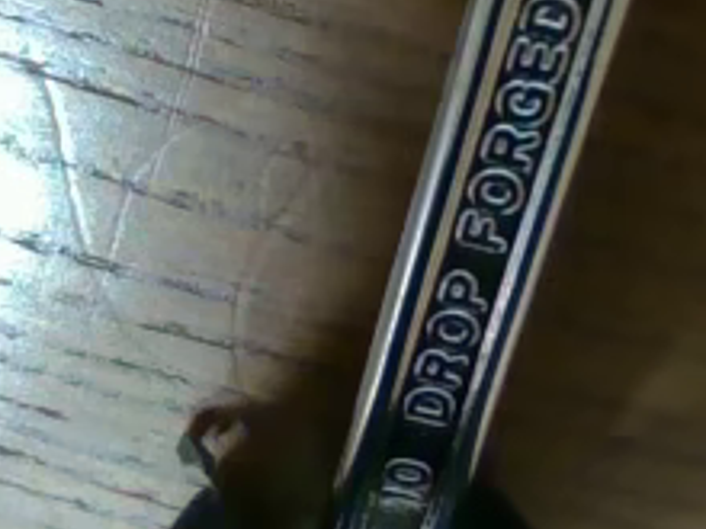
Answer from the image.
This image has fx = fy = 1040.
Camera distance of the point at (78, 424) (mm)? 95 mm.
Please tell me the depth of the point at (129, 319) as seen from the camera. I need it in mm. 89 mm.
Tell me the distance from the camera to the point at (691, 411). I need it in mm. 90 mm.
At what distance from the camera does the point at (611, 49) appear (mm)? 74 mm.
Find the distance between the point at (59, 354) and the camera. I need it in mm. 91 mm.
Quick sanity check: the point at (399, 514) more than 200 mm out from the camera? No.
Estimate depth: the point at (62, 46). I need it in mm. 78 mm.
